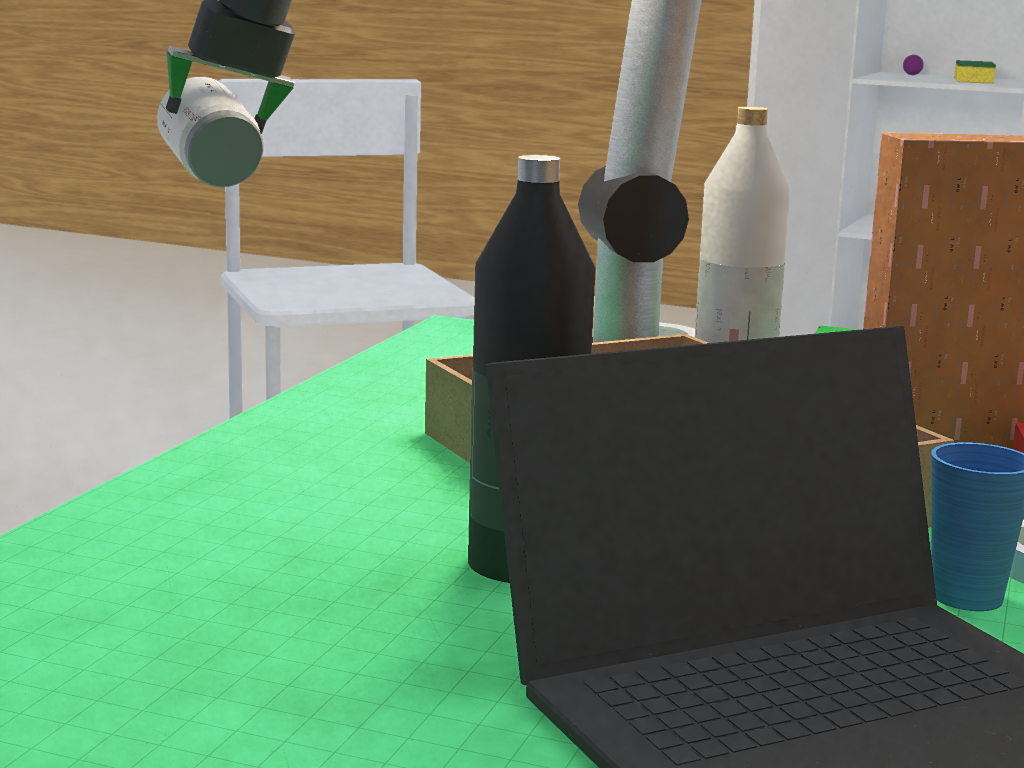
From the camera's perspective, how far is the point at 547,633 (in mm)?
965

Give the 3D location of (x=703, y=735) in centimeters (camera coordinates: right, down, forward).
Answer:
(11.2, 20.6, 89.5)

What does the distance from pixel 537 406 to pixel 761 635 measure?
22.5cm

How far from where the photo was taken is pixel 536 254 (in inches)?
42.55

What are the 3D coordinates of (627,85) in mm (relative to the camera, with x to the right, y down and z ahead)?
(122, -315, 1615)

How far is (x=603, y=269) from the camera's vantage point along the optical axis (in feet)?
5.466

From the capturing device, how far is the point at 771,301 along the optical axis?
157.5 cm

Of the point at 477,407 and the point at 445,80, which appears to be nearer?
the point at 477,407

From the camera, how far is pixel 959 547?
110.4cm

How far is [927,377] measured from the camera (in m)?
1.387

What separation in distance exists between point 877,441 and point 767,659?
0.188 meters

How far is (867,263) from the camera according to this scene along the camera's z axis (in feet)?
10.740

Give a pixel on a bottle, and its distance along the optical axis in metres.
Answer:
(743, 238), 1.548 metres

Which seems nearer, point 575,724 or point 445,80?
point 575,724

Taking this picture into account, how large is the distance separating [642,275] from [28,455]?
2.161 metres

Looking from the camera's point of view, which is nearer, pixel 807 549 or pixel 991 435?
pixel 807 549

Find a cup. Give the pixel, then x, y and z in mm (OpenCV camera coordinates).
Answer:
(975, 522), at (331, 99, 1092)

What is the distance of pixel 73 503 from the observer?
1.275 m

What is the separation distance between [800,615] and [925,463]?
27.5cm
